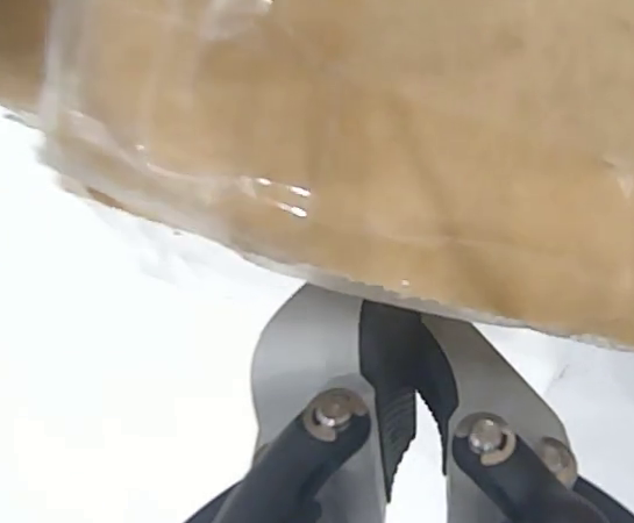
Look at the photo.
Query: From where this photo was taken, how far away is pixel x=179, y=266, in m? Format: JSON
Result: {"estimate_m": 0.309}
Query: Less than 0.2 metres between the lens and pixel x=68, y=253? Format: JSON
Result: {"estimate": false}
Query: How far is pixel x=105, y=362 from where the picture was taken, in m? Format: JSON
Result: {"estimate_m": 0.339}
